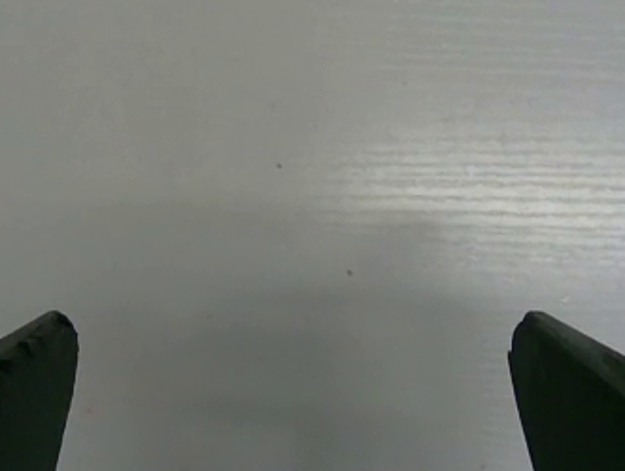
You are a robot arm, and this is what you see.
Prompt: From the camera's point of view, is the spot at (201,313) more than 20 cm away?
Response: yes

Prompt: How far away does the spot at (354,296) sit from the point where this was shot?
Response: Maybe 27.9 cm.

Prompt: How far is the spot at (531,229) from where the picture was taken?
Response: Somewhere near 27.1 cm.

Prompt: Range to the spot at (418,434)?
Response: 27.6 cm or so.

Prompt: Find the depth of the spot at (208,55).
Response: I'd estimate 28.4 cm.

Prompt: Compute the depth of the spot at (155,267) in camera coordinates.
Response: Around 28.7 cm.

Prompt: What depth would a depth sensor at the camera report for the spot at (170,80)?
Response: Roughly 28.6 cm.

